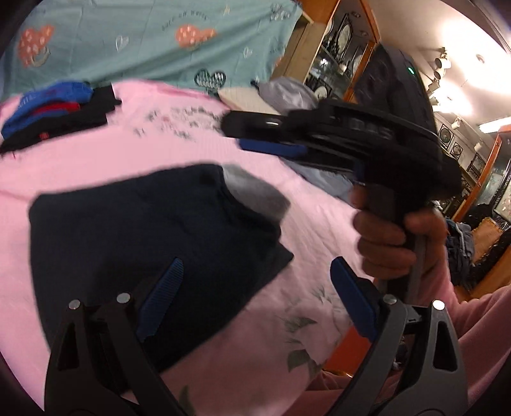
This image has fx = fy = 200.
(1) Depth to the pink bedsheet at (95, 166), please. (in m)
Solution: Close to 0.224 m.
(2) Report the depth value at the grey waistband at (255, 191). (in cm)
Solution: It's about 19.2 cm away.
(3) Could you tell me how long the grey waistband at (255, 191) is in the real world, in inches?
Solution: Roughly 2.9 in at its longest.
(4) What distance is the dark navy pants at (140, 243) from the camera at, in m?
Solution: The dark navy pants at (140, 243) sits about 0.124 m away.
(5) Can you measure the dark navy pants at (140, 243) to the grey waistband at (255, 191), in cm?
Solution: My estimate is 11.6 cm.
